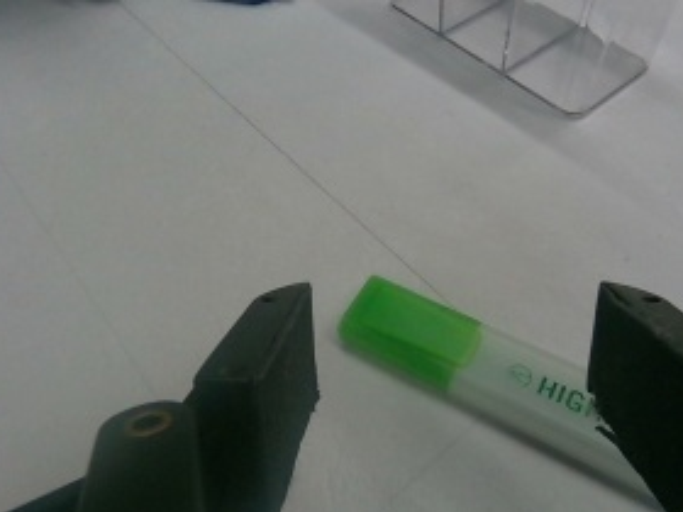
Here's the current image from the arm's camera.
For grasp planning: is the width of the green cap seen at x=398, y=327 more than 4.1 centimeters?
a. Yes
b. No
b
Using the wrist camera's axes, express the position of the green highlighter seen at x=496, y=374 relative to the green cap seen at x=398, y=327 as left/right, up/down and forward/back distances.
a. 2.8 centimeters left, 1.3 centimeters down, 0.8 centimeters back
b. 2.8 centimeters right, 1.3 centimeters down, 0.8 centimeters back
b
